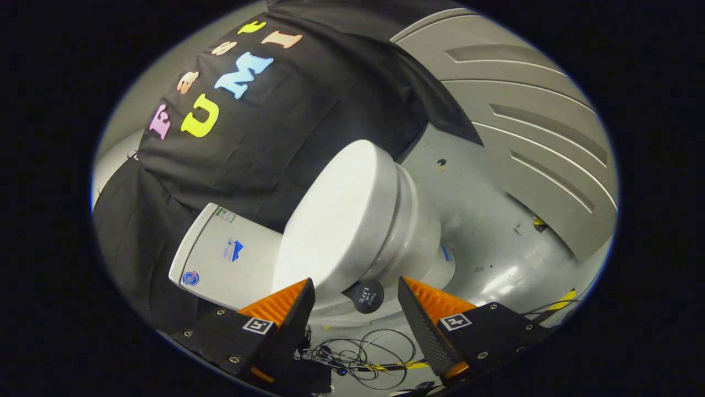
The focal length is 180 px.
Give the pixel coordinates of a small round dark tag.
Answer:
[365,296]

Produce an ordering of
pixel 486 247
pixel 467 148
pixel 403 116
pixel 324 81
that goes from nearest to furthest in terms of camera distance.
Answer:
pixel 486 247
pixel 467 148
pixel 324 81
pixel 403 116

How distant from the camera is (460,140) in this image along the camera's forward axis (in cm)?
71.2

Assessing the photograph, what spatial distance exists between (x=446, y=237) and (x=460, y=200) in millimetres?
165

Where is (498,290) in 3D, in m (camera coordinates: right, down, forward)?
(0.372, 0.259, 0.314)

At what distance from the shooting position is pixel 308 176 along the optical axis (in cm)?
102.6

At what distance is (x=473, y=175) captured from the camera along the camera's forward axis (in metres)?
0.580

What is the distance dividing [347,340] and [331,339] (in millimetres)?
102

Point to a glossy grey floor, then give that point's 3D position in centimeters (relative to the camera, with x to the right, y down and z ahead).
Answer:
[490,220], at (41.0, 5.4, 45.1)

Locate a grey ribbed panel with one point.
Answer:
[529,132]

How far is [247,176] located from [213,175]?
0.843 feet

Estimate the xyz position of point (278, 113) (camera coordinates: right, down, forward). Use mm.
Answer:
(-452, -595, 824)

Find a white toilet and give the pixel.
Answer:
[407, 237]

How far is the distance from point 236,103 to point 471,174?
4.308 feet

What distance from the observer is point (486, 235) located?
17.28 inches

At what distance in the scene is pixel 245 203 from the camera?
100.4 centimetres

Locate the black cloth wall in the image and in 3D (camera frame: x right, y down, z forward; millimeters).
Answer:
(286, 127), at (-404, -508, 871)

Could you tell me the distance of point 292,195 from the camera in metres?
1.060

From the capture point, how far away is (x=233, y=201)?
97.2cm

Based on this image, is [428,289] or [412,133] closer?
[428,289]

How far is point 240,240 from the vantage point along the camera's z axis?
0.456m

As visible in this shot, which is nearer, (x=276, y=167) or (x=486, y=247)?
(x=486, y=247)

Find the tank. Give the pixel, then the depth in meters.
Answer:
(228,256), 0.393 meters
